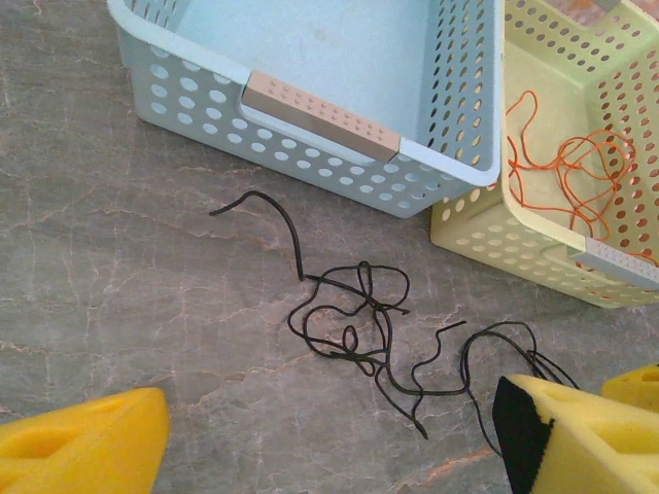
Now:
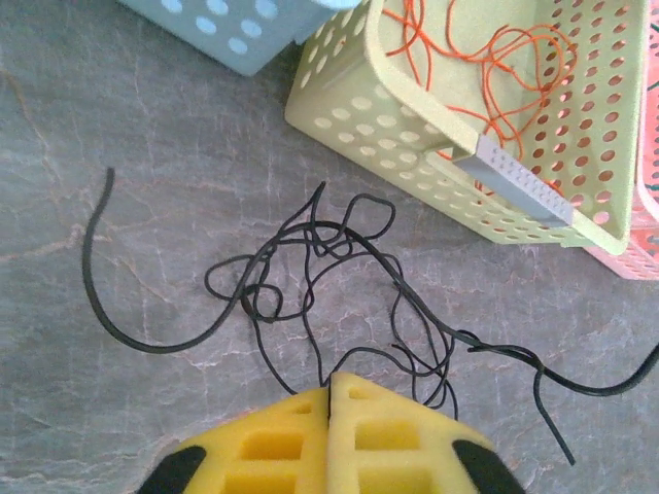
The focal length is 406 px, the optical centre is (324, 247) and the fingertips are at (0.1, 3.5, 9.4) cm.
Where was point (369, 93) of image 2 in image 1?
[502, 222]
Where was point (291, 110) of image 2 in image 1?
[439, 236]
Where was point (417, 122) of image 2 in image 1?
[537, 236]
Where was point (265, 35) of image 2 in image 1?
[425, 197]
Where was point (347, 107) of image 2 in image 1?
[484, 231]
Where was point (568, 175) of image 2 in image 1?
[655, 243]
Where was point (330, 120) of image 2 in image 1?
[468, 240]
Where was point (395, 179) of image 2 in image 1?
[515, 270]
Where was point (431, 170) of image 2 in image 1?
[546, 261]
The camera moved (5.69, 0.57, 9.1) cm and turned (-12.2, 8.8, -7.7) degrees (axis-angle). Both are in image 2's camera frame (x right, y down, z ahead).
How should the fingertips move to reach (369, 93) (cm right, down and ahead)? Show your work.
Same point in image 1: (502, 222)
Lens distortion: small
Corrected for the turn = (502, 222) rotated by (12.2, -8.8, 7.7) degrees = (443, 156)
Shift in x = 443 − 369 = 74 px
Pixels from centre = 443 − 324 = 119 px
Depth = (focal length × move right − pixels from centre × move ahead) ÷ shift = (406 × 5.69 − 119 × 9.1) ÷ 74 = (2310.14 − 1082.9) ÷ 74 = 1227.24 ÷ 74 = 16.6 cm
Right of the camera = (x − centre x) × depth ÷ focal length = (369 − 324) × 16.6 ÷ 406 = 1.8 cm
Down from the camera = (y − centre y) × depth ÷ focal length = (93 − 247) × 16.6 ÷ 406 = -6.3 cm
From the fingertips = (right, down, depth) − fingertips = (1.8, -6.3, 16.6) − (0.1, 3.5, 9.4) = (1.7, -9.8, 7.2) cm
Would closing now pinch that exact spot? no
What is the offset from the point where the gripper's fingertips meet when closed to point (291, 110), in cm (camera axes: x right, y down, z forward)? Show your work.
Same point in image 1: (439, 236)
Lens distortion: small
Corrected for the turn = (439, 236) rotated by (12.2, -8.8, 7.7) degrees = (382, 161)
Shift in x = 382 − 291 = 91 px
Pixels from centre = 382 − 324 = 58 px
Depth = (focal length × move right − pixels from centre × move ahead) ÷ shift = (406 × 5.69 − 58 × 9.1) ÷ 91 = (2310.14 − 527.8) ÷ 91 = 1782.34 ÷ 91 = 19.6 cm
Right of the camera = (x − centre x) × depth ÷ focal length = (291 − 324) × 19.6 ÷ 406 = -1.6 cm
Down from the camera = (y − centre y) × depth ÷ focal length = (110 − 247) × 19.6 ÷ 406 = -6.6 cm
From the fingertips = (right, down, depth) − fingertips = (-1.6, -6.6, 19.6) − (0.1, 3.5, 9.4) = (-1.7, -10.1, 10.2) cm
Would closing now pinch that exact spot? no
